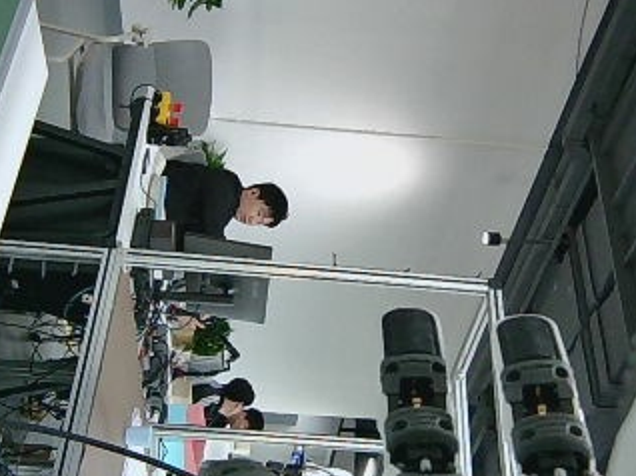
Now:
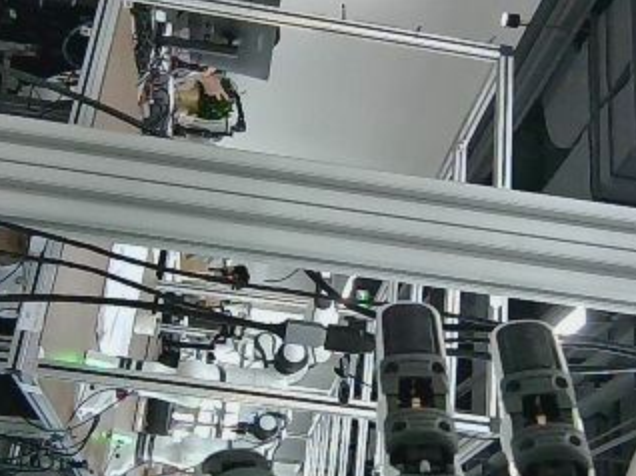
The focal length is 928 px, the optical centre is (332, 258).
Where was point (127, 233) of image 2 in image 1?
out of view
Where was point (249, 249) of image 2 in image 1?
out of view
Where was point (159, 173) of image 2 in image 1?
out of view
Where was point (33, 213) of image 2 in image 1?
out of view
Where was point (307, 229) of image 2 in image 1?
out of view
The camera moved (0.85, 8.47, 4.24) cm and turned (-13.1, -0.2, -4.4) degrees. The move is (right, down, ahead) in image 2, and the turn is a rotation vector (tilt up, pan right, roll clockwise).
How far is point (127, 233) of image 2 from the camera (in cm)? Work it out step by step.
Same point in image 1: out of view, so can't triangulate
Estimated depth: about 53.4 cm
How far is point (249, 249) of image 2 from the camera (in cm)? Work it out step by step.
Same point in image 1: out of view, so can't triangulate
Estimated depth: about 54.4 cm
